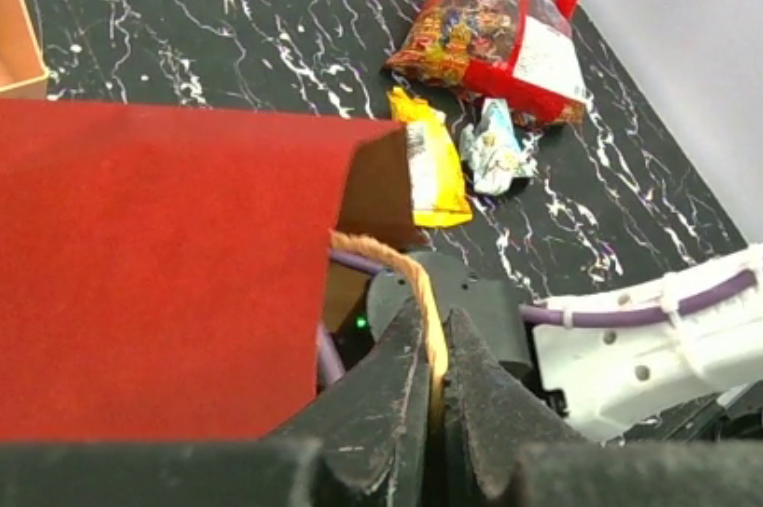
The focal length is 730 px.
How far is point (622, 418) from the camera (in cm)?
32.4
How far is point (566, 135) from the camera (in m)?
0.750
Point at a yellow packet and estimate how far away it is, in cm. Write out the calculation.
Position in the image: (435, 172)
Opposite edges: (418, 100), (445, 226)
Span in pixels = sqrt((445 - 418)**2 + (226 - 100)**2) = 129 px
Physical span ~ 11.3 cm
Depth = focal length * physical span / span in pixels = 730 * 11.3 / 129 = 63.9 cm
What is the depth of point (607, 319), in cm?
32.1
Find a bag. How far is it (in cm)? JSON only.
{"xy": [489, 36], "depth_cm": 65.8}
